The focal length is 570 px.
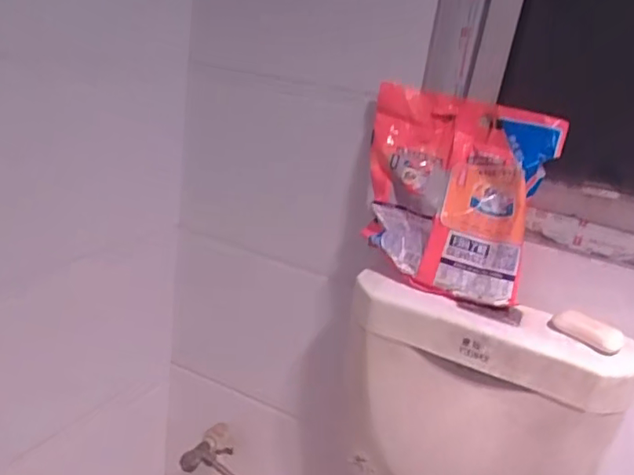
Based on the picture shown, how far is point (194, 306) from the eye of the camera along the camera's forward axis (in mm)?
1162

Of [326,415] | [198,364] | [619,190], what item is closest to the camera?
[619,190]

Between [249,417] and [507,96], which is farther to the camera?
[249,417]

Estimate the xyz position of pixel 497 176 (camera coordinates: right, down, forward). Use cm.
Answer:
(24.9, -8.4, 79.6)

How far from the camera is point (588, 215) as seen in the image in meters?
0.783

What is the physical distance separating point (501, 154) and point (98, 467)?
973 millimetres

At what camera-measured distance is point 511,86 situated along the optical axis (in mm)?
820

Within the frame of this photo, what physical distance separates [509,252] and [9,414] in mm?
859

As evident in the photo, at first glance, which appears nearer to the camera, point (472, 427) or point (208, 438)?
point (472, 427)

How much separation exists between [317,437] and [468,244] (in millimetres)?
496

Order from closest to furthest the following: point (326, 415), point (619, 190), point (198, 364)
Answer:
point (619, 190)
point (326, 415)
point (198, 364)

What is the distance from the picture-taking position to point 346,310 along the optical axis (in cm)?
101.0

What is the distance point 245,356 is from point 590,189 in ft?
2.282

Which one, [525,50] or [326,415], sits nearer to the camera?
[525,50]

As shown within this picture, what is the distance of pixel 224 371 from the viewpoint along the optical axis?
3.904ft

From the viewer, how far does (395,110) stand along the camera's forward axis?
843 millimetres

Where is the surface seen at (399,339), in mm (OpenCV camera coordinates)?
(113, 140, 788)

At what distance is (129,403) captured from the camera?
116.5 centimetres

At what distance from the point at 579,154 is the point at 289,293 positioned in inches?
20.36

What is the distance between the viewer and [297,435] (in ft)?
3.556

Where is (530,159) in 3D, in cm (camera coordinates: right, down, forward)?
(28.6, -10.4, 76.9)

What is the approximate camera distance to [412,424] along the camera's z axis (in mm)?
833

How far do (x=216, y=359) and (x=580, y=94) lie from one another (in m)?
0.832
